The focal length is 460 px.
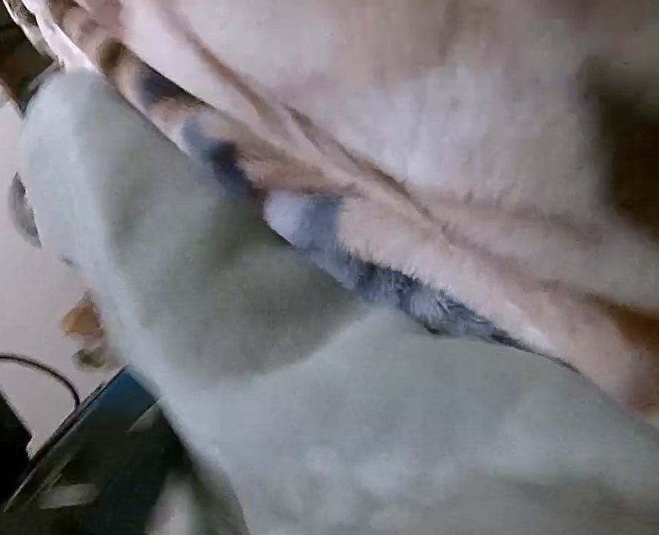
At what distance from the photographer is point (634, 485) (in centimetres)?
5.7

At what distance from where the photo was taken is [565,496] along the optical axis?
0.062 metres

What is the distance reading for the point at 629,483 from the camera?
0.189 ft

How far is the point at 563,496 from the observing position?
6.2 cm

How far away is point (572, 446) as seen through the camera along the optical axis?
65mm
